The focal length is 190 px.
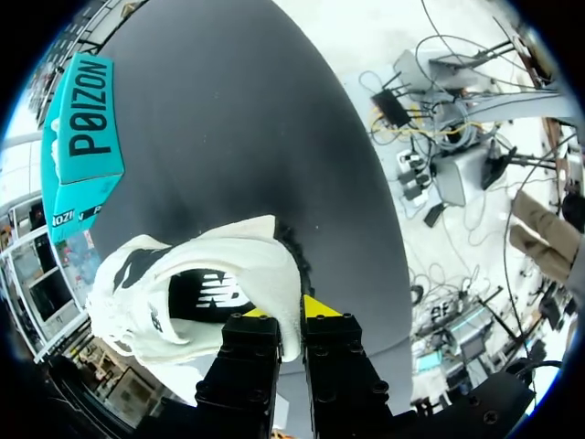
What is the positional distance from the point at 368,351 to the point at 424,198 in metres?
0.80

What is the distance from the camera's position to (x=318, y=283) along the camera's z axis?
278 mm

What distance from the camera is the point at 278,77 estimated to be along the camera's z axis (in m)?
0.20

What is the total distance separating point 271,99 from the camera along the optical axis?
215 millimetres

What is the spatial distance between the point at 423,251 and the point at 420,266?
0.343 ft

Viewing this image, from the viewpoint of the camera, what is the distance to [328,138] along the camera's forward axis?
0.734 feet

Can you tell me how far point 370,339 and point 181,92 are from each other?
1.815 ft

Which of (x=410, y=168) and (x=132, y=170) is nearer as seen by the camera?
(x=132, y=170)

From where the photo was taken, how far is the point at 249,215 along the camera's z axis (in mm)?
260

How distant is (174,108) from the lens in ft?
0.74

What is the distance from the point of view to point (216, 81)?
0.21 m

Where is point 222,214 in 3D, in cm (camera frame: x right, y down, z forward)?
(-10.1, -1.4, 26.4)

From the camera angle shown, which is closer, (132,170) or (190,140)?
(190,140)

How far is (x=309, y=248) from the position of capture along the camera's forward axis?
26.5 centimetres

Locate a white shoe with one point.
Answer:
(187, 289)

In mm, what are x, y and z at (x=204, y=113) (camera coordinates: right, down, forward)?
(-129, -161, 226)

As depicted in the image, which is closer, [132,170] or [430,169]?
[132,170]

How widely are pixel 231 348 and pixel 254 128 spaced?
0.794ft
